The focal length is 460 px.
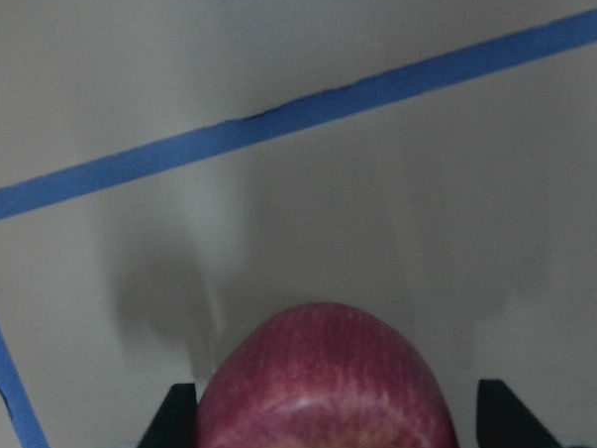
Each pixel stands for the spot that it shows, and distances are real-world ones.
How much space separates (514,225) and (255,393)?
0.10 metres

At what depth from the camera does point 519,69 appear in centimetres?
14.5

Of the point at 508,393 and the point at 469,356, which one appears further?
the point at 469,356

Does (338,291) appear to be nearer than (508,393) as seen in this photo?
No

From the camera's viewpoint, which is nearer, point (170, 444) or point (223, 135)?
point (170, 444)

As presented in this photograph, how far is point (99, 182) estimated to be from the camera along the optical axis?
15.4 centimetres

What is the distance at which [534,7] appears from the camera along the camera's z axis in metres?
0.14

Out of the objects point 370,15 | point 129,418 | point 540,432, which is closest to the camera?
point 540,432

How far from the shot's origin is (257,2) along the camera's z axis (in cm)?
14.1

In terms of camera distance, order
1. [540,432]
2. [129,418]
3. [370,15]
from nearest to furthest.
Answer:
[540,432] < [370,15] < [129,418]

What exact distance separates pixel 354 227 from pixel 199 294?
0.06 meters

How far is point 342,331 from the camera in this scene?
140mm

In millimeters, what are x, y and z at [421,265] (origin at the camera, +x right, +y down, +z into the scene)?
(42, 14, 156)

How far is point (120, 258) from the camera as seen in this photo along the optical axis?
0.511 ft

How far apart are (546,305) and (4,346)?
0.625 ft

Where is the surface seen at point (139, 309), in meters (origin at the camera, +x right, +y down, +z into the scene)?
(-0.055, 0.030, 0.159)

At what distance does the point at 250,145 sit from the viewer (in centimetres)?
15.0

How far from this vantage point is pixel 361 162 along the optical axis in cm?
15.1

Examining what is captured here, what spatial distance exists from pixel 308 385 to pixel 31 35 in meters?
0.14

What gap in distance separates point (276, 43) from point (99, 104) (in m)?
0.06

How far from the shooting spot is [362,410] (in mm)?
122

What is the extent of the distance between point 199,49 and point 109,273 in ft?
0.26

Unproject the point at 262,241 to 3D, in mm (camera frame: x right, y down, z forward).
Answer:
(-12, 6, 155)
